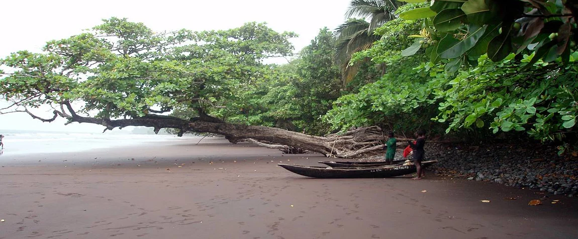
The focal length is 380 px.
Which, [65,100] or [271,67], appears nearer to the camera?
[65,100]

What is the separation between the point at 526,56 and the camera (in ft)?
16.0

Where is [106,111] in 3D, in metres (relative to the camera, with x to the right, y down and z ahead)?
(-6.24, -0.26, 12.85)

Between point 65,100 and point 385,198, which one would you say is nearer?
point 385,198

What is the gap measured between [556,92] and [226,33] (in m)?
20.4

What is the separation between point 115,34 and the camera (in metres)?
16.5

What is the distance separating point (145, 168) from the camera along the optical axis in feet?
40.8

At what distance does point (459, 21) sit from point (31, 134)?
261ft

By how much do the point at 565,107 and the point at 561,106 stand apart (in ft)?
0.14

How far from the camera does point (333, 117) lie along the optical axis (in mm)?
13641

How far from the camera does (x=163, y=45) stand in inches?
707

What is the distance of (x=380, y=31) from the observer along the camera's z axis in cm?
1205

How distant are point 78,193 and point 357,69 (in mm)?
13223

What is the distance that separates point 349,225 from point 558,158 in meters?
7.28

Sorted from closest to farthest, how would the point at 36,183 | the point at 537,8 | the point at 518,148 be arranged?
the point at 537,8
the point at 36,183
the point at 518,148

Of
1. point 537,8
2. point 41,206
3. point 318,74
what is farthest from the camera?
point 318,74

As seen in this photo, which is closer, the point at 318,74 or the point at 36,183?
the point at 36,183

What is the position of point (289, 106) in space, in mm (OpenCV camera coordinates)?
(14, -746, 21500)

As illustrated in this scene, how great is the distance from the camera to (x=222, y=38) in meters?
18.5

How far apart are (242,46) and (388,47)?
13115mm

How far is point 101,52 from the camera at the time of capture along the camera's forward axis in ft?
44.5

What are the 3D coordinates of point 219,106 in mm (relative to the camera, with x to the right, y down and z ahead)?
(-2738, -498, 14914)

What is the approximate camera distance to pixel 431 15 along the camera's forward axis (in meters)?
2.21
